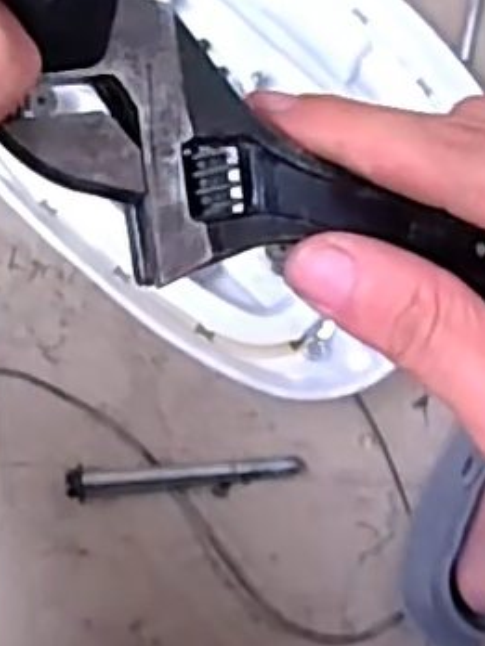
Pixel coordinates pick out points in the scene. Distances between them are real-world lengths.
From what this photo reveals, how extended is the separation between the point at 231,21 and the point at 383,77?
11.0 centimetres

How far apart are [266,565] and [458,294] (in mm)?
533

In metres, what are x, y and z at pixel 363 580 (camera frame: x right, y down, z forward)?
(0.076, 0.162, 0.737)

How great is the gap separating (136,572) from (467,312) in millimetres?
528

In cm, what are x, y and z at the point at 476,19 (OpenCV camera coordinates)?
(16.1, -20.9, 76.0)

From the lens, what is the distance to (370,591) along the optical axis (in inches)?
29.01

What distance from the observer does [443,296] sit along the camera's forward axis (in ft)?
0.730

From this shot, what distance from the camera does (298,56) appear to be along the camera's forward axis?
0.743 m

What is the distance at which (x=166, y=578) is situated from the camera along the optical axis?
718mm

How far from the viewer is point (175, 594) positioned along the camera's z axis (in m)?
0.720

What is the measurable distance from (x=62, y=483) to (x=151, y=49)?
534mm

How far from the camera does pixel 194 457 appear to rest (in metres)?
0.726

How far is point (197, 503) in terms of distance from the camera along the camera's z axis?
0.721 m

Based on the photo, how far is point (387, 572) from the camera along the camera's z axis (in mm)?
737

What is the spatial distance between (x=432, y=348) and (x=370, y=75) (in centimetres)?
54.4

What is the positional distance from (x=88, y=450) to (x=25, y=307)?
0.100 meters

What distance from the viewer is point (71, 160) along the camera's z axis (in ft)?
0.674

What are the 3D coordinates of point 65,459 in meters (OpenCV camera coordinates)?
(-0.113, 0.086, 0.712)
